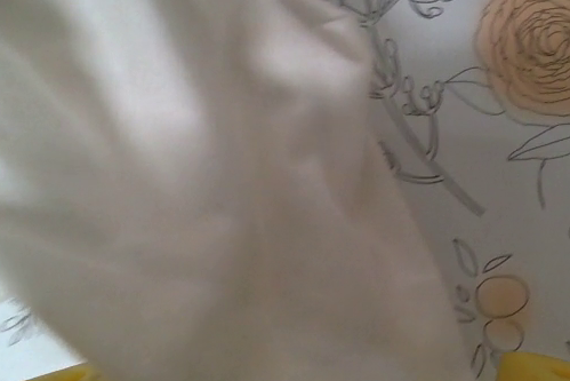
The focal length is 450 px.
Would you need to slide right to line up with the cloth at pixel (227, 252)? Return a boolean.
false

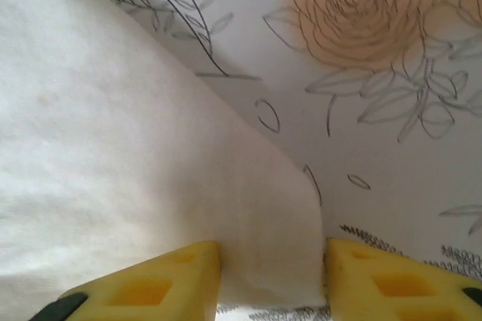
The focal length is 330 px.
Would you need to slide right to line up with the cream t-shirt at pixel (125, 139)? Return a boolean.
false

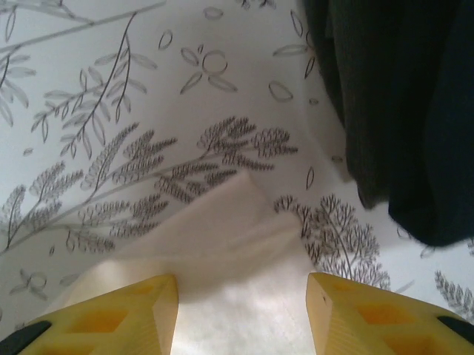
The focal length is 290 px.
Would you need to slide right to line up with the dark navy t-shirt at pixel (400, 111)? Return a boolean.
true

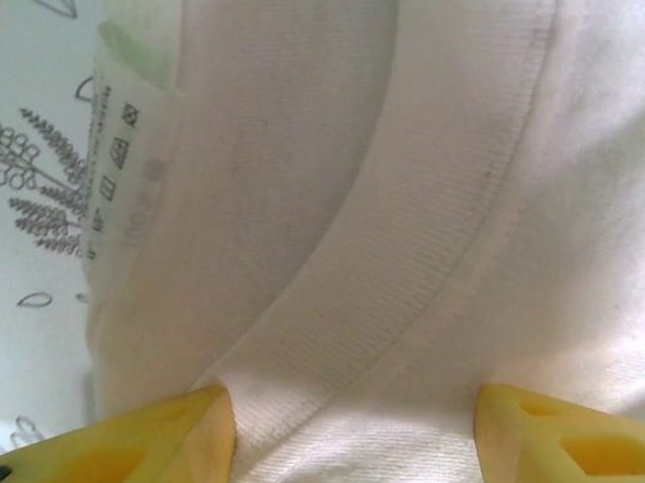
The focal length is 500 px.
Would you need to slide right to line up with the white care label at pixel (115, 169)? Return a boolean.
false

